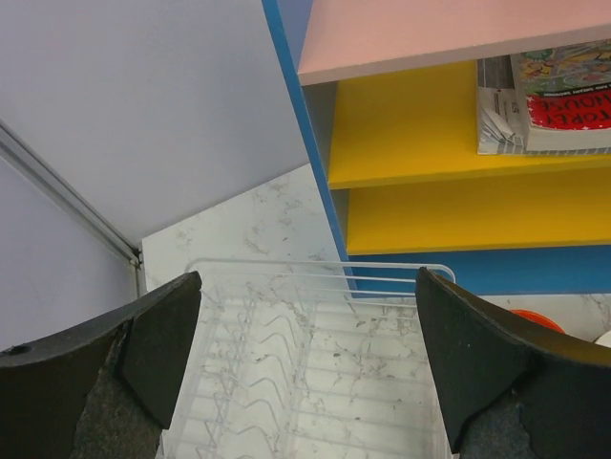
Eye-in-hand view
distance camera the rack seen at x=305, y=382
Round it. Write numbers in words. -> Fifty-six centimetres.
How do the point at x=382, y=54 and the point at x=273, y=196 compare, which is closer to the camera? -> The point at x=382, y=54.
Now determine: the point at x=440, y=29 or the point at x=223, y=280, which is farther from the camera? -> The point at x=223, y=280.
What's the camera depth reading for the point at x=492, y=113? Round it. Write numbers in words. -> Thirty-eight centimetres.
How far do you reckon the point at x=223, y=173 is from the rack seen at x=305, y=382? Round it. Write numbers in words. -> Forty-five centimetres.
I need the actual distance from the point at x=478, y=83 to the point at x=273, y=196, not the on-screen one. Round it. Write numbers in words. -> Forty-eight centimetres.
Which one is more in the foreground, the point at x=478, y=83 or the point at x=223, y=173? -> The point at x=478, y=83.
